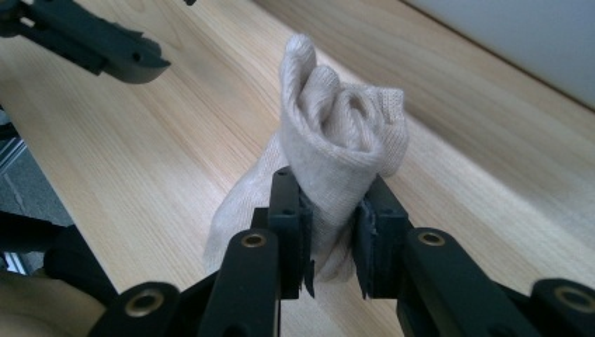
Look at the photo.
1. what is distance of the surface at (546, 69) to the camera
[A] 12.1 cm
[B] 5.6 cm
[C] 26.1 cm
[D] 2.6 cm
A
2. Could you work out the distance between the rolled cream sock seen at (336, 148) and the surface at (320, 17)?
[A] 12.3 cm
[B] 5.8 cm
A
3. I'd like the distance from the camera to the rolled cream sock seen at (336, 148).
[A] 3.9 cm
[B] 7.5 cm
B
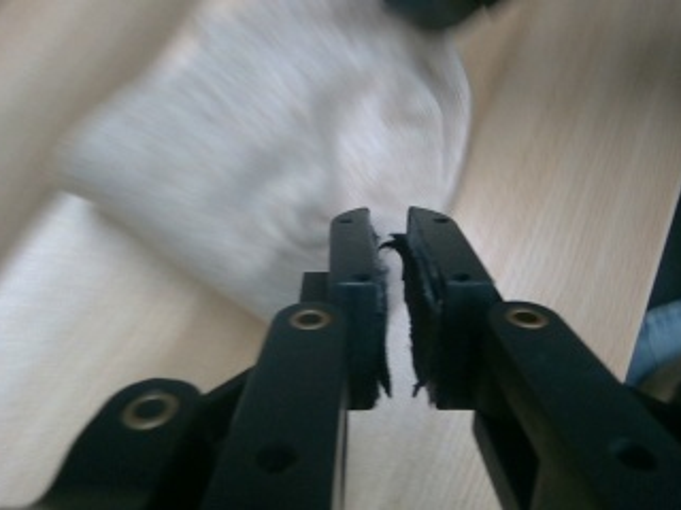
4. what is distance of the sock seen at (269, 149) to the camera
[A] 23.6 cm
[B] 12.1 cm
B
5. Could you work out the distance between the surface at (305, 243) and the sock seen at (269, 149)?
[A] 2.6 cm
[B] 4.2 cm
A
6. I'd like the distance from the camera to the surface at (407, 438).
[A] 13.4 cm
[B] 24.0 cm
A
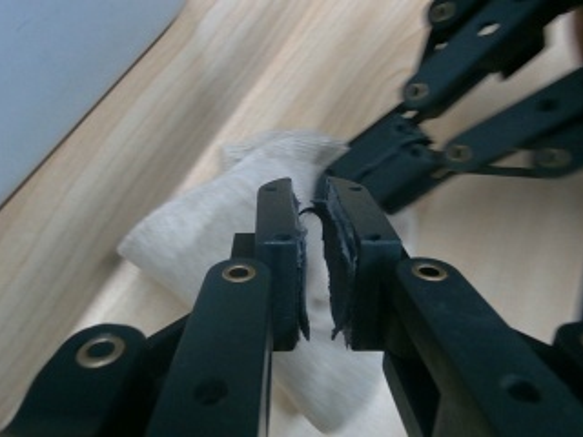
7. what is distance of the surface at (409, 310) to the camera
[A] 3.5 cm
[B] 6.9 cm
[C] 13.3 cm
B
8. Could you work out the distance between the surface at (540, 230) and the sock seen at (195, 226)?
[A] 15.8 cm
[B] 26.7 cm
A
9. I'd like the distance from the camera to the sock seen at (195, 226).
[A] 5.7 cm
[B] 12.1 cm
B
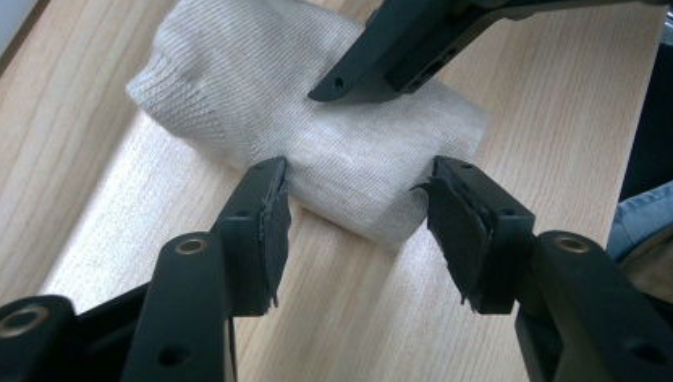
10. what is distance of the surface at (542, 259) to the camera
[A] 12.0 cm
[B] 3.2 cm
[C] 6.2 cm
C
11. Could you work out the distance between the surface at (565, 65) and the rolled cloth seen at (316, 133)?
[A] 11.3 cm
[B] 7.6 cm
A
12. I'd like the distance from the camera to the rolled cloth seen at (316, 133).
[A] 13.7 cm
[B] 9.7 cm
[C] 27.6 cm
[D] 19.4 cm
B
